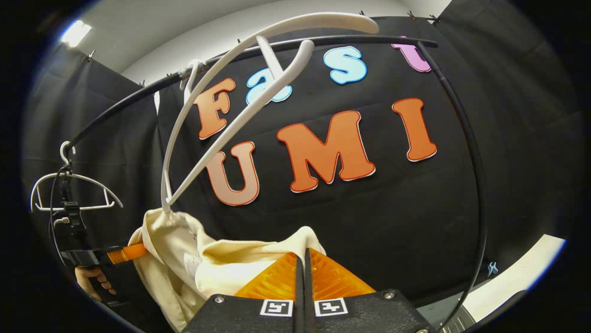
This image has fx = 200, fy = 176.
What is the depth value of point (194, 56) (centimeters)?
127.2
What is the depth value of point (292, 300) (centimeters)?
6.9
What is the depth value of point (153, 84) (centimeters)?
23.3
What is the depth value of point (264, 16) (centimeters)?
115.0
What is the depth value of point (382, 191) (centimeters)?
76.5
